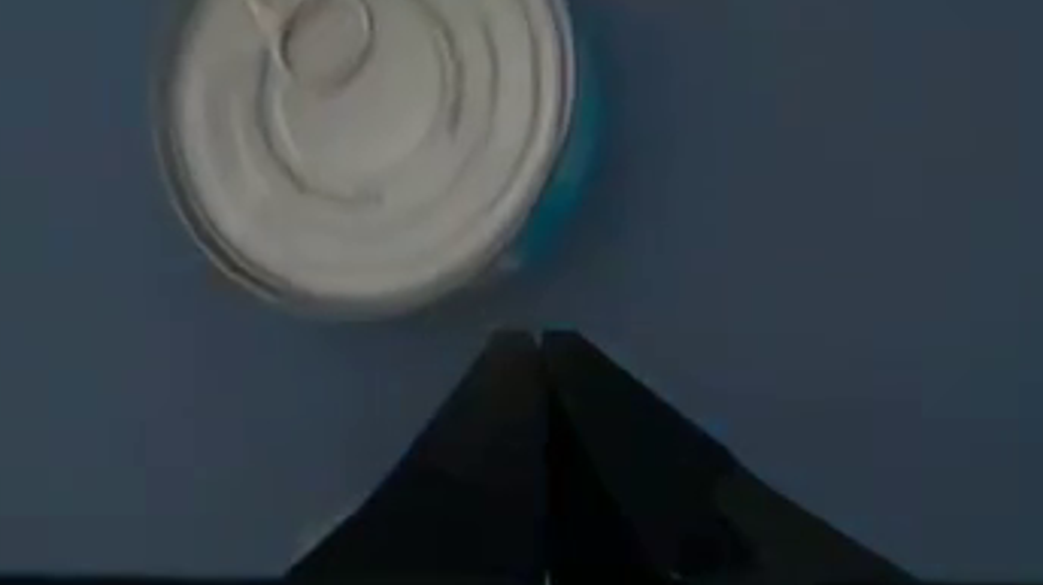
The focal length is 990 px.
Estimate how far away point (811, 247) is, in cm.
18.6
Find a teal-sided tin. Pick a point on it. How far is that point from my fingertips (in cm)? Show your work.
Where the fingertips would meet: at (540, 360), depth: about 10.9 cm
Teal-sided tin: at (371, 98), depth: about 18.2 cm
Ahead = object depth - fingertip depth = 18.2 - 10.9 = 7.3 cm
Right of the fingertips: about -2.4 cm
Down from the fingertips: about -3.6 cm
Straight-line distance = sqrt(ahead^2 + right^2 + down^2) = sqrt(7.3^2 + (-2.4)^2 + (-3.6)^2) = 8.5 cm
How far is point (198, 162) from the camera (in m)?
0.194
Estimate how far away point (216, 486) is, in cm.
22.2
